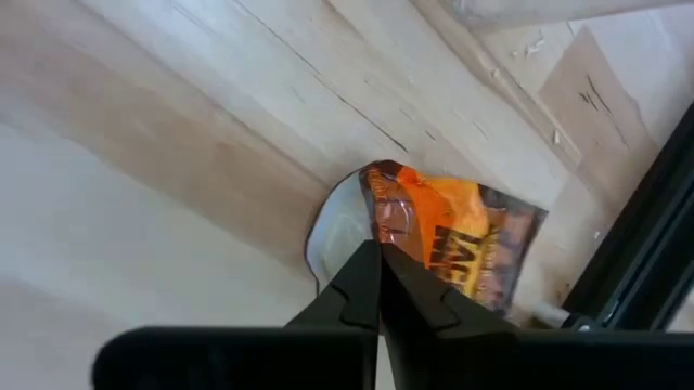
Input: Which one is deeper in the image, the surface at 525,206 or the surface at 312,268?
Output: the surface at 525,206
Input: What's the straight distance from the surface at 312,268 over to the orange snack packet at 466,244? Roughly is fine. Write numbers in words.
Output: eight centimetres
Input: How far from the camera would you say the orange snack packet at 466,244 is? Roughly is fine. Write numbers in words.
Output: seventeen centimetres
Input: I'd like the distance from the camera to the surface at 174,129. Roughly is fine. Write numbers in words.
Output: twelve centimetres
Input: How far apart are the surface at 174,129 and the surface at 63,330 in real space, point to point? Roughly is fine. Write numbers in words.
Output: eight centimetres
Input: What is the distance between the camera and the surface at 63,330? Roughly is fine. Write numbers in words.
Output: twelve centimetres
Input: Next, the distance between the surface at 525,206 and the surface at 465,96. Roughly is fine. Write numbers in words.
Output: seven centimetres
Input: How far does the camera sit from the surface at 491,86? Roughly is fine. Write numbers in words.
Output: sixteen centimetres
